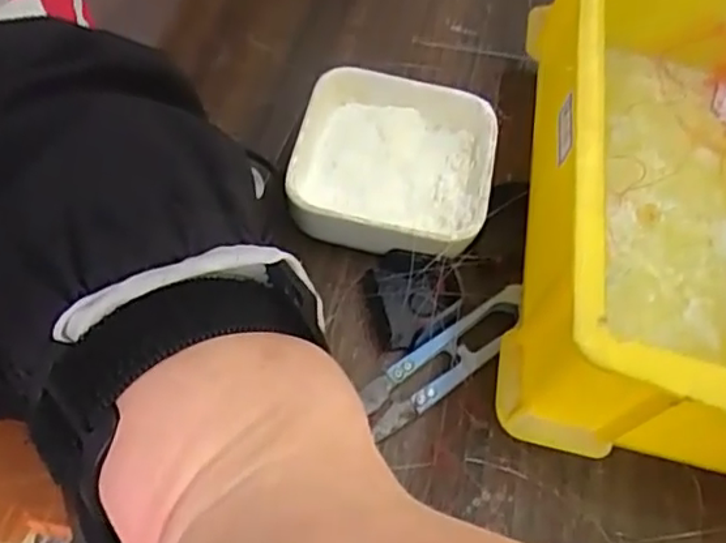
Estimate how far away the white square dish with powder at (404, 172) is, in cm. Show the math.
Edges: (292, 149), (490, 192)
Actual span ≈ 8.8 cm
Apparent span = √((490 − 292)² + (192 − 149)²) = 203 px
Focal length ≈ 730 px
Distance = focal length × actual span / apparent span = 730 × 8.8 / 203 = 31.6 cm
